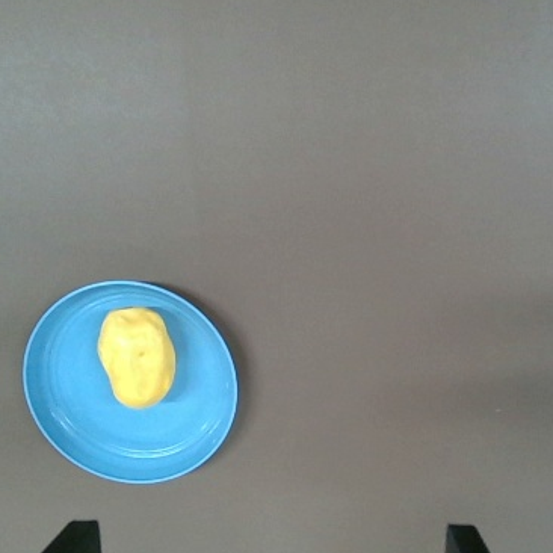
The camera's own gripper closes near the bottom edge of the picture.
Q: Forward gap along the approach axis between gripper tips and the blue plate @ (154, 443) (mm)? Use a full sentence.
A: Measured along the approach axis, the fingertips are short of the blue plate by 398 mm.
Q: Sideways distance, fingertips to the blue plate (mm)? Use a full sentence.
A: I need to move sideways to line up with the blue plate, and the move is 145 mm left.
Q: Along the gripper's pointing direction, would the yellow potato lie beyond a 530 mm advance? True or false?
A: False.
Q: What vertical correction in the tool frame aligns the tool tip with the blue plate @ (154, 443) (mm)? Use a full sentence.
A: The TCP, moving up or down in the gripper frame to center on the blue plate @ (154, 443), needs to go 103 mm down.
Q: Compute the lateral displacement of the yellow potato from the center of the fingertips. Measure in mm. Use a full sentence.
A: The left-right offset of the yellow potato with respect to the end effector is 139 mm left.
